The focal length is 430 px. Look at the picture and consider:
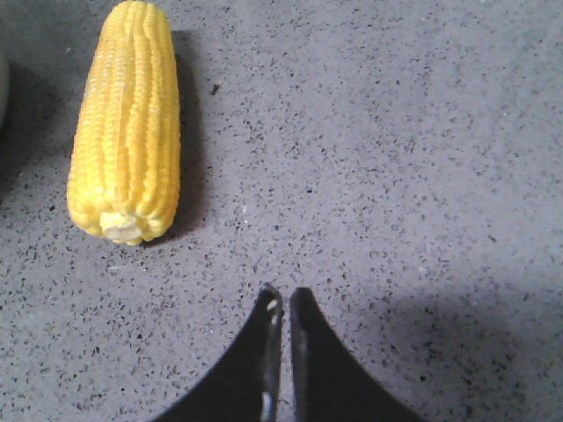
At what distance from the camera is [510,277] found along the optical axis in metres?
0.194

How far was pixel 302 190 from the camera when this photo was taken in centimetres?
23.1

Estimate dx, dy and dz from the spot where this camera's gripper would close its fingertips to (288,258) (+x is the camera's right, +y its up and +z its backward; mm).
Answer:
(1, 4, -97)

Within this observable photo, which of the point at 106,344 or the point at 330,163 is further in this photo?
the point at 330,163

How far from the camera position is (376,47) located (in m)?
0.271

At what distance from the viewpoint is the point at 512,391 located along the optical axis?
0.569 feet

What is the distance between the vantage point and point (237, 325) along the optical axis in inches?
7.96

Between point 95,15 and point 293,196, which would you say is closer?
point 293,196

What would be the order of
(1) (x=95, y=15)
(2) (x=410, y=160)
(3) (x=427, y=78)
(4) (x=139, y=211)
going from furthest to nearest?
(1) (x=95, y=15), (3) (x=427, y=78), (2) (x=410, y=160), (4) (x=139, y=211)

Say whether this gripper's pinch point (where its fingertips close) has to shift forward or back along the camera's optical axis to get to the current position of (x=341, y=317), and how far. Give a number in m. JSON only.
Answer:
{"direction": "forward", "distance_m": 0.079}

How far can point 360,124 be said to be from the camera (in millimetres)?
245

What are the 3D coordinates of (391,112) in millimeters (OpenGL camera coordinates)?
(60, 51, -246)

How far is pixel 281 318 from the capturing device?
9.5cm

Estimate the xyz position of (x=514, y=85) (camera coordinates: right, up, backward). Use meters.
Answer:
(0.128, 0.065, -0.242)

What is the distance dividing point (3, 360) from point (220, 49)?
0.715 ft

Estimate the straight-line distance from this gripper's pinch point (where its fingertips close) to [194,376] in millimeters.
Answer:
99

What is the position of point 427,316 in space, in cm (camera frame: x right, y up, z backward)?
(6.3, -5.1, -19.1)

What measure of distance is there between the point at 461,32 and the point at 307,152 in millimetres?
125

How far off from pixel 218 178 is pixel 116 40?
0.095 metres

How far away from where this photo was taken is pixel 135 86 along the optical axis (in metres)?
0.226

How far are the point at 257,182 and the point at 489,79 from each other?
0.144 metres

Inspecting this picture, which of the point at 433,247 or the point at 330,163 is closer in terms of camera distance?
the point at 433,247

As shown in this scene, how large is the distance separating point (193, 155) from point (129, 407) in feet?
0.440

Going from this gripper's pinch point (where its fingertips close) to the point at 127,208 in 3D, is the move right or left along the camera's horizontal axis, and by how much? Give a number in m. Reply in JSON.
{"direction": "left", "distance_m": 0.072}

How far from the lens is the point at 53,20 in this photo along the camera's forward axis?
0.336 meters

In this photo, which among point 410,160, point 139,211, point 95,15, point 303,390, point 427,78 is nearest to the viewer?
point 303,390

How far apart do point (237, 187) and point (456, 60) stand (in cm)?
15.0
